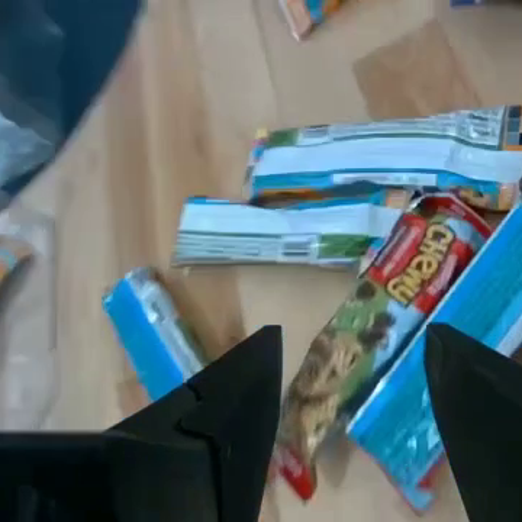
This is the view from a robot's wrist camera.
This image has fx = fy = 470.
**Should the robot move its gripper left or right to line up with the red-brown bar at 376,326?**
right

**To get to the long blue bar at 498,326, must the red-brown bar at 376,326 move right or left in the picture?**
right

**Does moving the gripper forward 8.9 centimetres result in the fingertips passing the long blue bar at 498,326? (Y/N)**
Y

